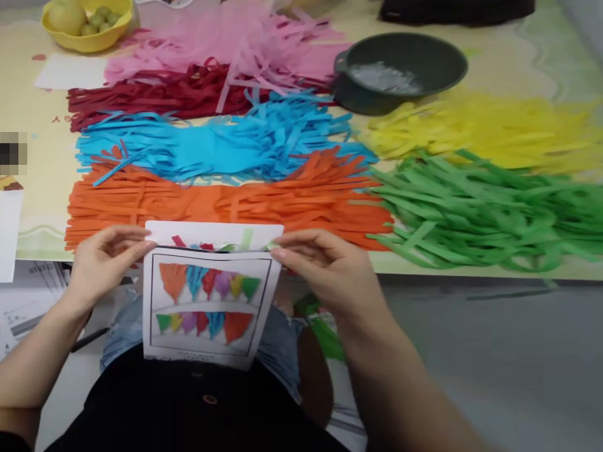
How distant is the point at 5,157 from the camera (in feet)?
0.899

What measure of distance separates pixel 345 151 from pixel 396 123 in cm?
8.5

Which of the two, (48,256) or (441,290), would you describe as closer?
(48,256)

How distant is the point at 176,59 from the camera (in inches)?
17.07

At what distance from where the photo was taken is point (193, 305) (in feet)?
0.976

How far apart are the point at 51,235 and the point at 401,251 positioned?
0.508 metres

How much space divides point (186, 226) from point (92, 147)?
0.288 meters

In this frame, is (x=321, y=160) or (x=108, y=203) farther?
(x=321, y=160)

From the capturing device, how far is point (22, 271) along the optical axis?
429mm

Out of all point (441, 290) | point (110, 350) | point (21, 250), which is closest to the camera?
point (21, 250)

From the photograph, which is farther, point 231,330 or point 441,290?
point 441,290

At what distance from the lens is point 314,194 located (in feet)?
1.430

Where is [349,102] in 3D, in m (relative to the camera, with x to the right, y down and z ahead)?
(0.067, -0.270, 0.552)

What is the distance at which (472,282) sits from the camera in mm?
1081

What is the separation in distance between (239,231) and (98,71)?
53.0 centimetres

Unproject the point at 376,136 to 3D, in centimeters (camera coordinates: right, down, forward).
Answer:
(9.8, -18.2, 53.5)

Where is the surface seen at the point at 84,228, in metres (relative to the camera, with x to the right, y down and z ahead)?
(-0.288, 0.003, 0.298)

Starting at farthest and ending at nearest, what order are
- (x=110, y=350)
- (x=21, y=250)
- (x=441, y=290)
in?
1. (x=441, y=290)
2. (x=110, y=350)
3. (x=21, y=250)

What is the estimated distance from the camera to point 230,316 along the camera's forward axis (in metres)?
0.324

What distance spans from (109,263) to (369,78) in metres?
0.580

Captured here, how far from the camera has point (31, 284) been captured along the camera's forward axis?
1.424ft

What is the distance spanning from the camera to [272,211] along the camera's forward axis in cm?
40.4

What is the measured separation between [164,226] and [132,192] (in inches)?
5.42
